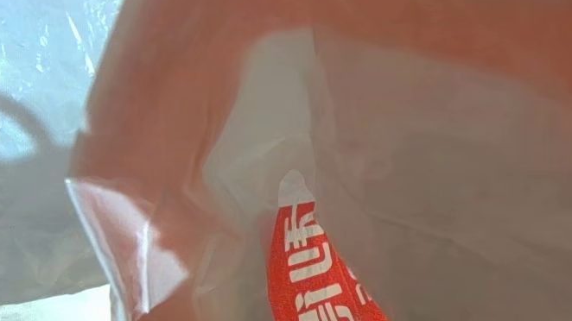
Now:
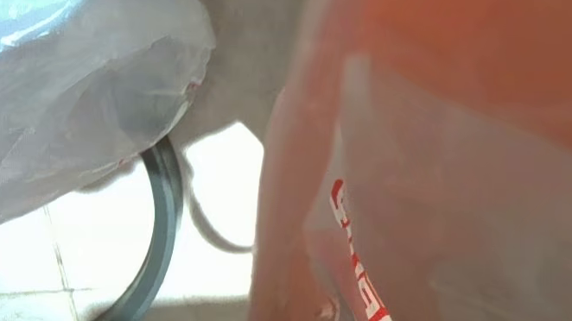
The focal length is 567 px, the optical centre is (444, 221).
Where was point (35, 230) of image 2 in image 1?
[99, 296]
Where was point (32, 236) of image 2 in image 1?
[94, 301]
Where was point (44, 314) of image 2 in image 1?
out of view
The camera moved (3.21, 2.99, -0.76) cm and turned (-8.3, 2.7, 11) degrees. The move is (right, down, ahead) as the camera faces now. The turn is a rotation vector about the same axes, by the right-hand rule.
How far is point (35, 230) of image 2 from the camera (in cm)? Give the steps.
Same point in image 1: (99, 296)
Lens distortion: small
With the camera's turn undone = (99, 296) rotated by (8.3, -2.7, -11) degrees = (81, 283)
Disparity in y = 283 - 230 = 53 px
Pixels from centre = 283 - 221 = 62 px
Depth = (focal length * move down - pixels from centre * move ahead) / disparity = (567 * 2.99 - 62 * (-0.76)) / 53 = (1695.33 - (-47.12)) / 53 = 1742.45 / 53 = 32.9 cm
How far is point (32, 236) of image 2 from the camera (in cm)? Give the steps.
Same point in image 1: (94, 301)
Lens distortion: small
With the camera's turn undone = (94, 301) rotated by (8.3, -2.7, -11) degrees = (77, 288)
Disparity in y = 288 - 236 = 52 px
Pixels from centre = 288 - 221 = 67 px
Depth = (focal length * move down - pixels from centre * move ahead) / disparity = (567 * 2.99 - 67 * (-0.76)) / 52 = (1695.33 - (-50.92)) / 52 = 1746.25 / 52 = 33.6 cm
